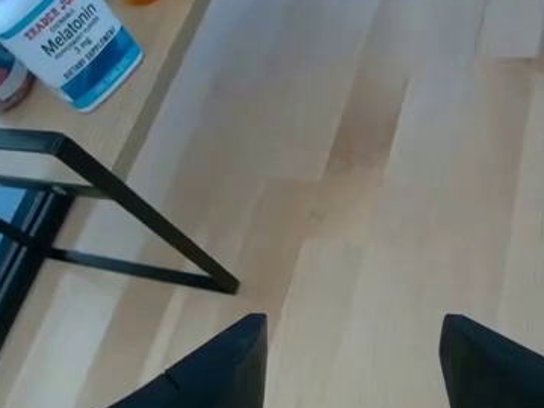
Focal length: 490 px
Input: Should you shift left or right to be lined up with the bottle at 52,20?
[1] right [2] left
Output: 2
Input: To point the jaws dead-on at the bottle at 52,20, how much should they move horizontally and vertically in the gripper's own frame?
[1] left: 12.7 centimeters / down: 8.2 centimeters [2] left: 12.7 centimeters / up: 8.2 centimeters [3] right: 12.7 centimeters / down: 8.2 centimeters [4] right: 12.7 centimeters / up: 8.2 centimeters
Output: 2
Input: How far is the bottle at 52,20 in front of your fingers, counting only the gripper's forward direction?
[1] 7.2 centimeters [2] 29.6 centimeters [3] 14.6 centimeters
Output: 3
